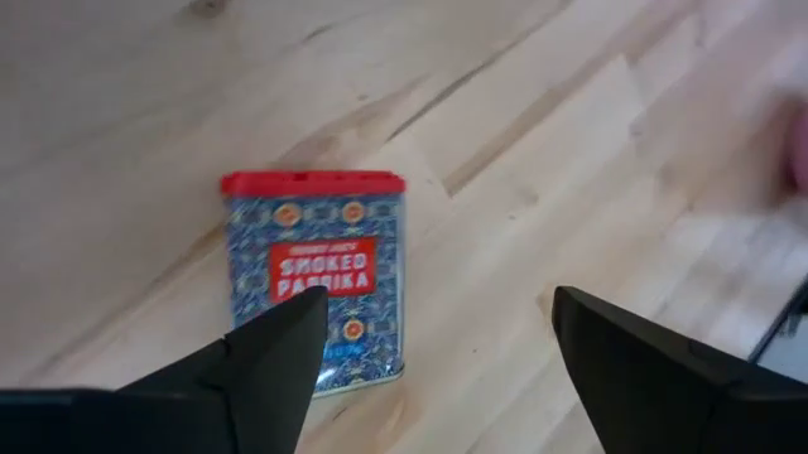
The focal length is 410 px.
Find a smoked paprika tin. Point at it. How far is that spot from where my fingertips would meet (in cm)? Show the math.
Where the fingertips would meet: at (445, 302), depth: about 11.0 cm
Smoked paprika tin: at (316, 222), depth: about 14.0 cm
Forward = object depth - fingertip depth = 14.0 - 11.0 = 3.0 cm
Right of the fingertips: about -4.1 cm
Down from the fingertips: about -2.2 cm
Straight-line distance = sqrt(forward^2 + right^2 + down^2) = sqrt(3.0^2 + (-4.1)^2 + (-2.2)^2) = 5.5 cm
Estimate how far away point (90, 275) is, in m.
0.151
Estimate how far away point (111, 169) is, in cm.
15.0
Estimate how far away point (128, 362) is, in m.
0.160
